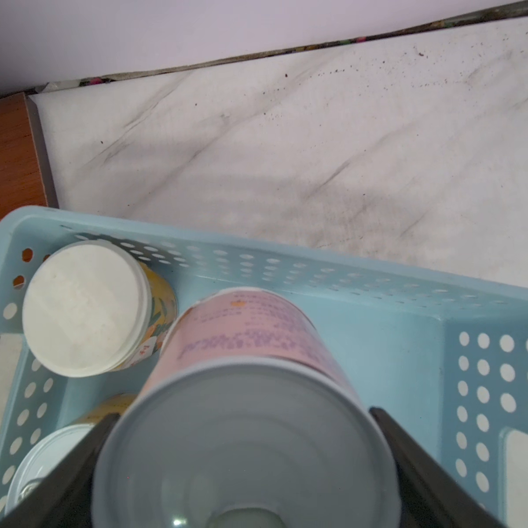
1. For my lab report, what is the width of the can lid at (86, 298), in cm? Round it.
7 cm.
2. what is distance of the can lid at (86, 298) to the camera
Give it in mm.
155 mm.
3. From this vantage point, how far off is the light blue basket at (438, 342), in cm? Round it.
22 cm.
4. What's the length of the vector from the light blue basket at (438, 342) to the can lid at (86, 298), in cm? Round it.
24 cm.
